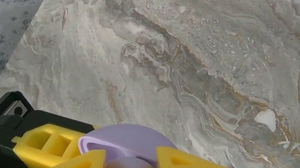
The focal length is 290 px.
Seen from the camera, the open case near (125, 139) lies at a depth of 10 cm.
